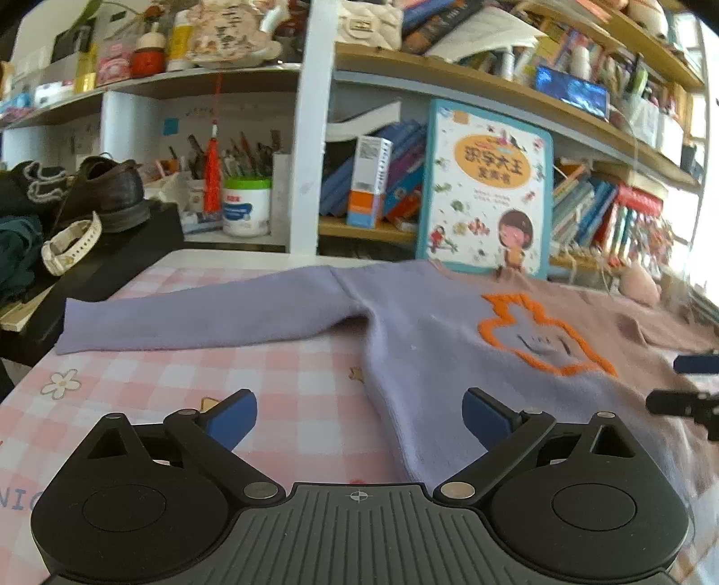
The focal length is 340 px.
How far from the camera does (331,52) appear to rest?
14.54 inches

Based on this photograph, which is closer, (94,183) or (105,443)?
(105,443)

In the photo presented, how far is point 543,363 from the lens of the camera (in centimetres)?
25.3

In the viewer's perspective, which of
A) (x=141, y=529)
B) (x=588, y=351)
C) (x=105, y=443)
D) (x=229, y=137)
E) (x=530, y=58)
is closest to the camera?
(x=141, y=529)

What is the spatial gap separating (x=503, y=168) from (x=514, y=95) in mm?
141

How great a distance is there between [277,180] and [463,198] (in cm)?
30.6

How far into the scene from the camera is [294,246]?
496 mm

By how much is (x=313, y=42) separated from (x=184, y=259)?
365 mm

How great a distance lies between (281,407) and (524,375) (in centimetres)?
18.6

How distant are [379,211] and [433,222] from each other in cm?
9.0

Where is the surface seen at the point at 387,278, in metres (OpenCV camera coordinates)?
(0.032, -0.038, 0.404)

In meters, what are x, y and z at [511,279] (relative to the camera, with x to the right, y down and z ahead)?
(0.232, -0.048, 0.481)

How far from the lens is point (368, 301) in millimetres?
335

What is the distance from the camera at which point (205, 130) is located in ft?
2.137

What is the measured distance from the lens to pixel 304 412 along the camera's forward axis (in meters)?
0.208

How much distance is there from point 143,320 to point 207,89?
22.43 inches

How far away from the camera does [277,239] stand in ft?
1.846

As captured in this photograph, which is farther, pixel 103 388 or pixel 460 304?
pixel 460 304

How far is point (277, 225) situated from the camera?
1.814 ft

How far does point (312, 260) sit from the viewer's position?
1.588ft

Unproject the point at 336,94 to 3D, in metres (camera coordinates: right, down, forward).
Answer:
(-0.052, -0.471, 0.625)

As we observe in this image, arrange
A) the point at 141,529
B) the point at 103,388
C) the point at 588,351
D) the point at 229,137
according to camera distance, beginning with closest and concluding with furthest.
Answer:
the point at 141,529 < the point at 103,388 < the point at 588,351 < the point at 229,137

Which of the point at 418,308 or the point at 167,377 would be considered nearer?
the point at 167,377
